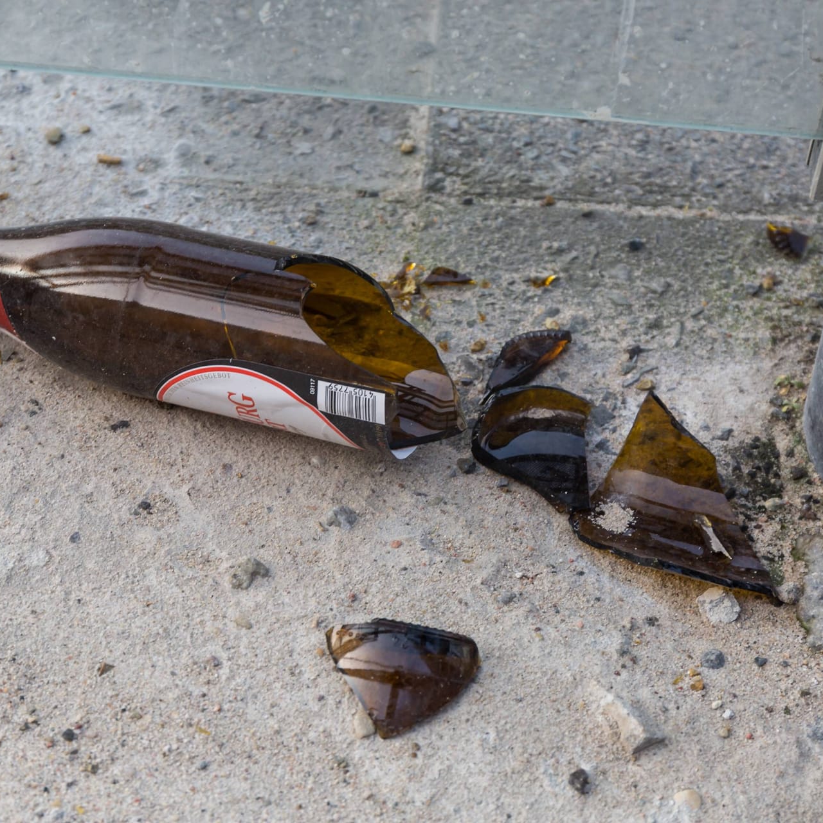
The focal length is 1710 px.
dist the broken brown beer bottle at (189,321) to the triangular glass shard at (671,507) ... 18 cm
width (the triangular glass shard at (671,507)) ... 4 cm
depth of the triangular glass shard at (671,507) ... 58 cm
